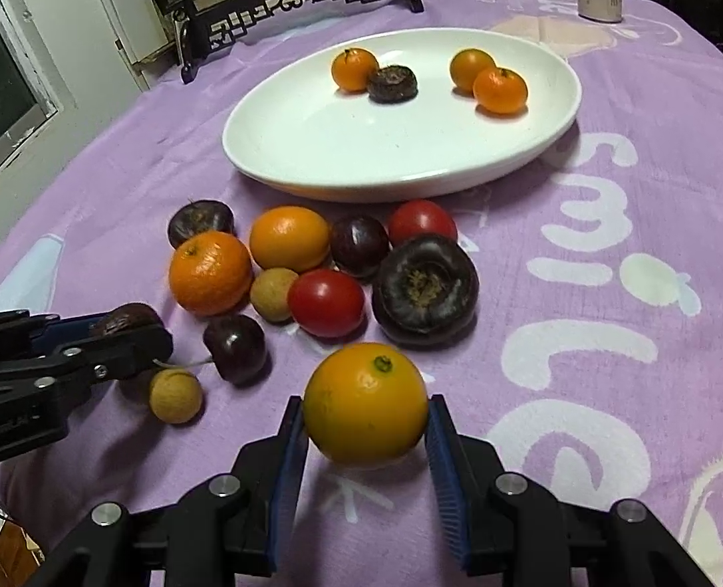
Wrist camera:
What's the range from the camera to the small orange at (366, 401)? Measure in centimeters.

9.8 cm

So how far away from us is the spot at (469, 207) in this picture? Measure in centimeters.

21.0 cm

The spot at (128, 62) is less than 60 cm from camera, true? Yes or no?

no

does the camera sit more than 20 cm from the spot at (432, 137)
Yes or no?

yes

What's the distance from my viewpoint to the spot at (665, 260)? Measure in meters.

0.157 m

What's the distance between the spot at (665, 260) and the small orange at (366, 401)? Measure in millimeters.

162 mm

